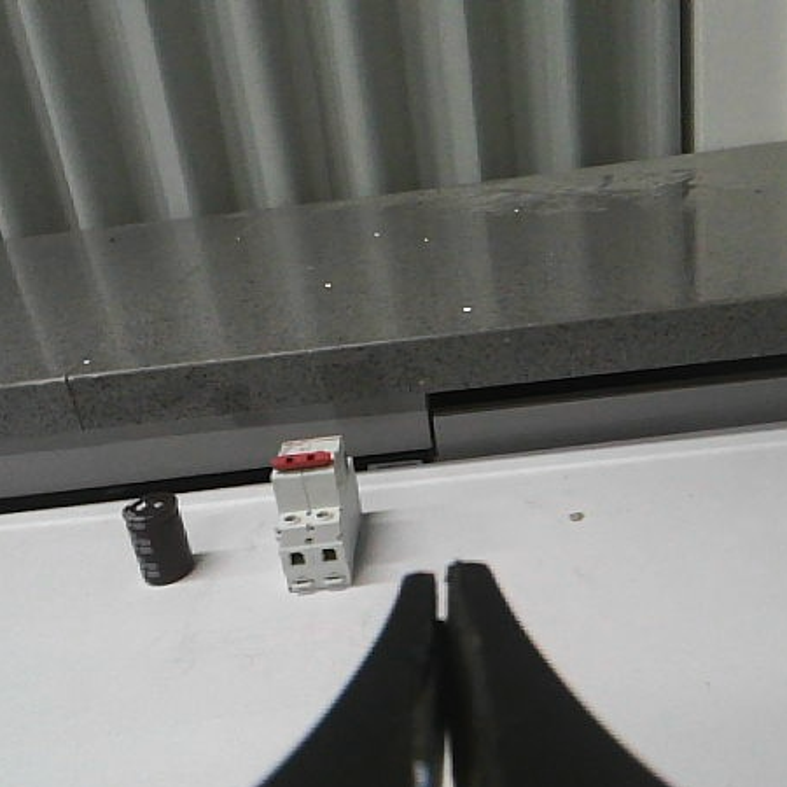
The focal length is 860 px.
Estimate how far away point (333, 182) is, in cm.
112.9
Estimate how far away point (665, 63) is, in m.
1.036
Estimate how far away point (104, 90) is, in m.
1.080
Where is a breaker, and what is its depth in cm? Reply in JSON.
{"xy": [313, 473], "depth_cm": 46.5}
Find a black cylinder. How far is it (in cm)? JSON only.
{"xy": [154, 523], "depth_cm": 48.8}
